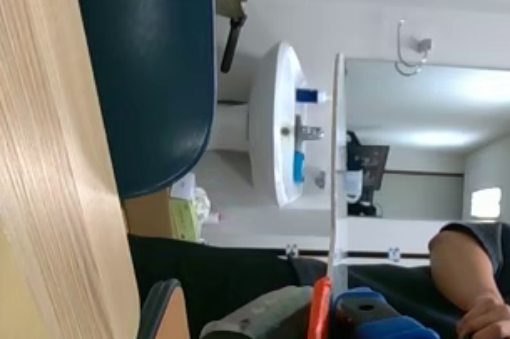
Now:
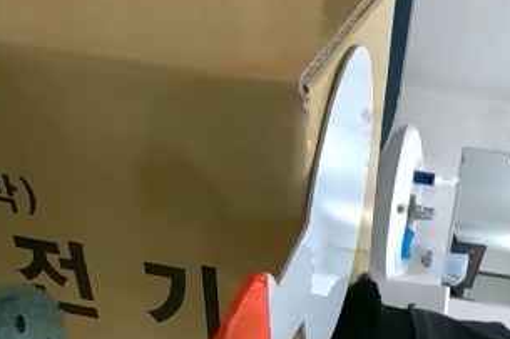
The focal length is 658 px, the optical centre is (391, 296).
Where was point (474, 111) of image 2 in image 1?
[350, 17]
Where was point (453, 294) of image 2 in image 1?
[353, 212]
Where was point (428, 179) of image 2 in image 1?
[312, 96]
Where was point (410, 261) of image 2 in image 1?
[304, 183]
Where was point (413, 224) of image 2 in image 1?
[302, 146]
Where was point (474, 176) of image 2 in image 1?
[359, 87]
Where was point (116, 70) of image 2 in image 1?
out of view
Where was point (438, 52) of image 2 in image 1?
out of view
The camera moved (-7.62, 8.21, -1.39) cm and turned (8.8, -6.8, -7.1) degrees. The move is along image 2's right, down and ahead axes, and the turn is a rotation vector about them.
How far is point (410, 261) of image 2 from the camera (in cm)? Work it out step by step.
Same point in image 1: (304, 183)
Lens distortion: small
Corrected for the turn = (304, 183) rotated by (-8.8, 6.8, 7.1) degrees = (391, 281)
Shift in y = 281 − 261 = 20 px
Pixels from centre = 281 − 296 = -15 px
Depth = (focal length × move down − pixels from centre × move ahead) ÷ shift = (658 × 8.21 − (-15) × (-1.39)) ÷ 20 = (5402.18 − 20.85) ÷ 20 = 5381.33 ÷ 20 = 269.1 cm
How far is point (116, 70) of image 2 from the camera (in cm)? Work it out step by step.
Same point in image 1: out of view, so can't triangulate
Depth by eye ≈ 11.2 cm
